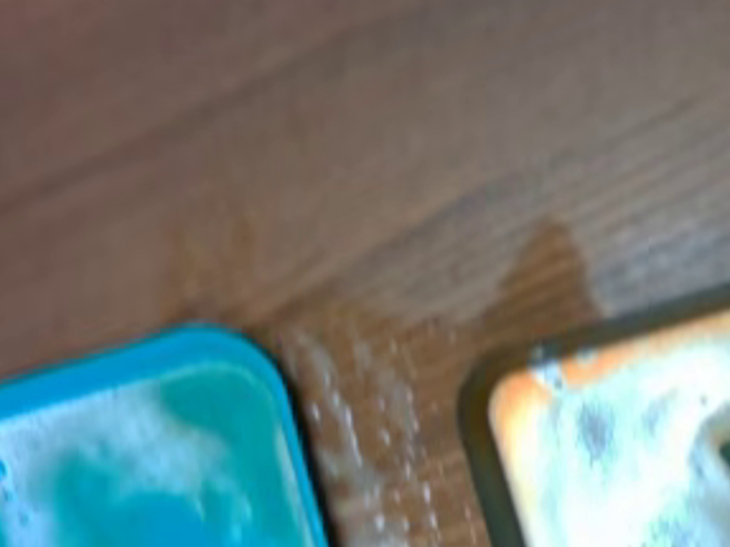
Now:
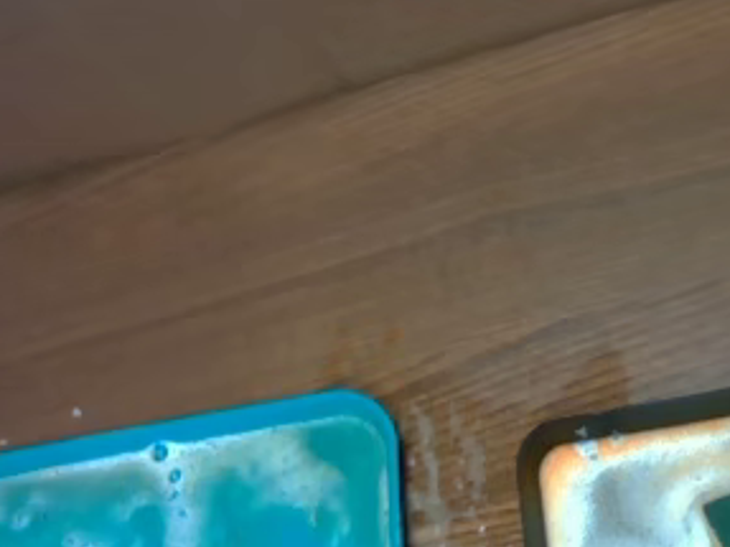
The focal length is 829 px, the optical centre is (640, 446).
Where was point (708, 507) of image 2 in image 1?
[726, 446]
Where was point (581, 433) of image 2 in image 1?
[536, 354]
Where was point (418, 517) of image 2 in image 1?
[338, 486]
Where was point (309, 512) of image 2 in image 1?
[191, 498]
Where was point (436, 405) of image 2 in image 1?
[330, 330]
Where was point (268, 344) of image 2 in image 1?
[73, 265]
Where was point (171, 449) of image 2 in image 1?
out of view
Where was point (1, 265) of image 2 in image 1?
out of view
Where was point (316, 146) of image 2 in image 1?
out of view
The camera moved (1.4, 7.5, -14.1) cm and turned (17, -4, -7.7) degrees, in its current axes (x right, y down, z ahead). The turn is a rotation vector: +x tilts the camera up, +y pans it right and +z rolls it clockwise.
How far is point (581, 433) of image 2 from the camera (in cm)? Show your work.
Match in image 1: (536, 354)
Lens distortion: small
Without the rotation = (536, 354) rotated by (-17, 4, 7.7) degrees = (591, 592)
Disparity in y = 592 - 433 = 159 px
Pixels from centre = 592 - 446 = 146 px
Depth = (focal length · move down - pixels from centre · move ahead) / disparity = (829 · 7.5 - 146 · (-14.1)) / 159 = (6217.5 - (-2058.6)) / 159 = 8276.1 / 159 = 52.1 cm
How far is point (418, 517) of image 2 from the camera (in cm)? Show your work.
Match in image 1: (338, 486)
Lens distortion: small
Without the rotation = (338, 486) rotated by (-17, 4, 7.7) degrees = (369, 699)
Disparity in y = 699 - 517 = 182 px
Pixels from centre = 699 - 446 = 253 px
Depth = (focal length · move down - pixels from centre · move ahead) / disparity = (829 · 7.5 - 253 · (-14.1)) / 182 = (6217.5 - (-3567.3)) / 182 = 9784.8 / 182 = 53.8 cm
